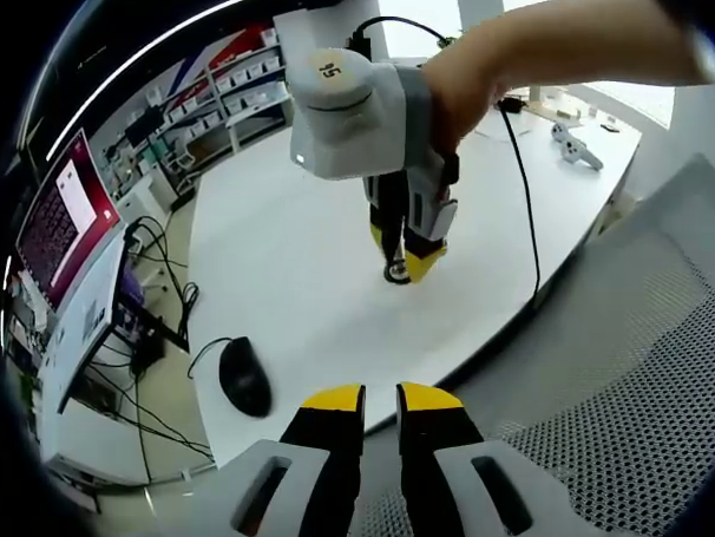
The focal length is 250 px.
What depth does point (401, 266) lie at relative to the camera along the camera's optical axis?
262 millimetres

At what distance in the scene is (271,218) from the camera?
472 millimetres

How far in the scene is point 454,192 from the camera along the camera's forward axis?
0.409 metres

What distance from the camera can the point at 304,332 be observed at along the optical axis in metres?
0.302

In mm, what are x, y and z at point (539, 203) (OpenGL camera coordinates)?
(326, 121, -352)

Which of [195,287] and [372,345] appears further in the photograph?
[195,287]

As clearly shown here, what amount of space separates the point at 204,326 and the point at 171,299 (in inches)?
66.75

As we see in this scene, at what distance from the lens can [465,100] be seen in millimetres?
110

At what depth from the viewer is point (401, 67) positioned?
0.317 ft

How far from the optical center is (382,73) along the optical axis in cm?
9.2

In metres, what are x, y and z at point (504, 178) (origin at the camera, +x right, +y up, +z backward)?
(0.289, 0.182, -0.412)

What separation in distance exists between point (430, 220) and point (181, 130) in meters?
4.150

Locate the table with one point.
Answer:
(302, 259)

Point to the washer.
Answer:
[397, 272]

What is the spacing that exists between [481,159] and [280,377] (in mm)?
558

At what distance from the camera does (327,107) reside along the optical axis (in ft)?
0.283

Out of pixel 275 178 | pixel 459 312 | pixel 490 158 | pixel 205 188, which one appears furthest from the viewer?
pixel 205 188

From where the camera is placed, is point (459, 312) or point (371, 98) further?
point (459, 312)

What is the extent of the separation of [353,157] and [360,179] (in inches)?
15.71
